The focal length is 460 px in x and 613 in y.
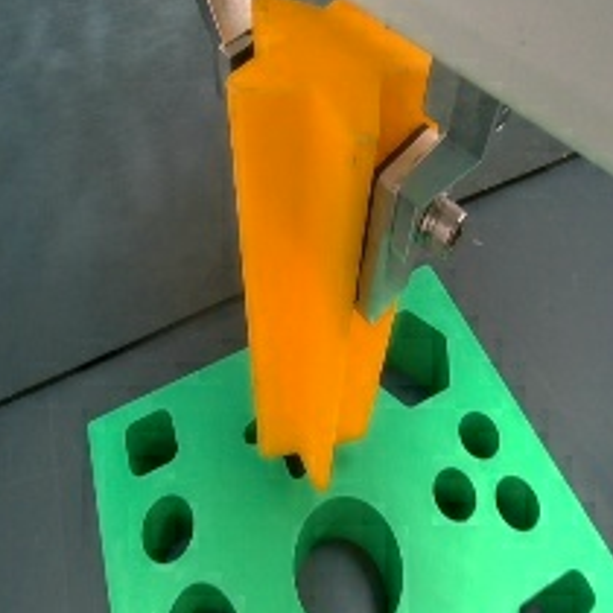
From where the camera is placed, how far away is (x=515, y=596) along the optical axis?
21.4 cm

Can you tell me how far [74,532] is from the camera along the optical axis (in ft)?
0.89

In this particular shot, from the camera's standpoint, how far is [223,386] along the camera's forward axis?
26.6cm

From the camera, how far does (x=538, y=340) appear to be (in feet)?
1.14

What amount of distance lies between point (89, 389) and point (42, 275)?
0.07m

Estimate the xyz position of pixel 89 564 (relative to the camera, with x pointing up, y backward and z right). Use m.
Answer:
(-0.115, -0.261, -0.129)

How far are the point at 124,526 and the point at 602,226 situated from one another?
0.41 meters

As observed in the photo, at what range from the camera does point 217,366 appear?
273 mm

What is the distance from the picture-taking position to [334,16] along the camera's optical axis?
135mm

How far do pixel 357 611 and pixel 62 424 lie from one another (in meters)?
0.21

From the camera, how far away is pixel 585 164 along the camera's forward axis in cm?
44.7

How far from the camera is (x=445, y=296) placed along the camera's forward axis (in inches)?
11.84

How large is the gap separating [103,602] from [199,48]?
0.920ft

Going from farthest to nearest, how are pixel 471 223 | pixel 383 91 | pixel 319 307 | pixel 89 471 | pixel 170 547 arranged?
pixel 471 223, pixel 89 471, pixel 170 547, pixel 319 307, pixel 383 91

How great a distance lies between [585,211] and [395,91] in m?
0.37

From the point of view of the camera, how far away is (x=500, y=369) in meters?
0.33

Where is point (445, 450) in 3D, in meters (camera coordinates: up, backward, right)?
(-0.058, -0.248, 0.074)

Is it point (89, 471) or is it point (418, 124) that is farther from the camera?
point (89, 471)

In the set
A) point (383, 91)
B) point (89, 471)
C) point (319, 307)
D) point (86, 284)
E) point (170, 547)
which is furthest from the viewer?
point (86, 284)

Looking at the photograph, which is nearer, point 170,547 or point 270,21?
point 270,21

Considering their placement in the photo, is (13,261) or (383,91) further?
(13,261)

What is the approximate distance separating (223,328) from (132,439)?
107 millimetres

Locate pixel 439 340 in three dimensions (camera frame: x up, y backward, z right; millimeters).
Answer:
(-16, -290, 83)
